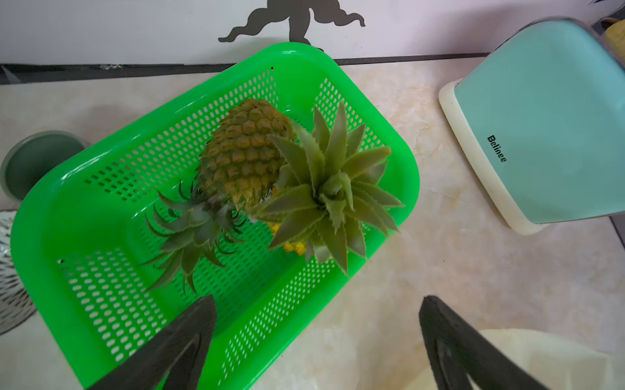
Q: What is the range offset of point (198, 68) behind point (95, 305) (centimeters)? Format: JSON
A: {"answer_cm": 17.9}
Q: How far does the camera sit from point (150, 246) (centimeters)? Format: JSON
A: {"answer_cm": 27.6}
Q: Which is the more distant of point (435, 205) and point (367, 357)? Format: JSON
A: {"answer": "point (435, 205)"}
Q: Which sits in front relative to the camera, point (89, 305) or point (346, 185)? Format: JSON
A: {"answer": "point (346, 185)"}
